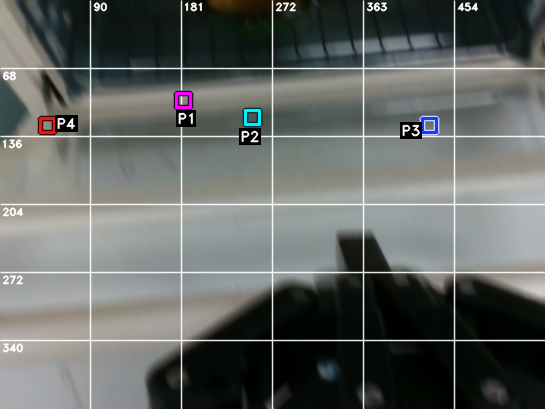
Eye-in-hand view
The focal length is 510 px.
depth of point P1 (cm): 42.8
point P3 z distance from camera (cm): 42.8
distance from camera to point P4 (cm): 43.3
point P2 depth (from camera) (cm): 44.0
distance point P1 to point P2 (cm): 5.9
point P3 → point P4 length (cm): 31.7
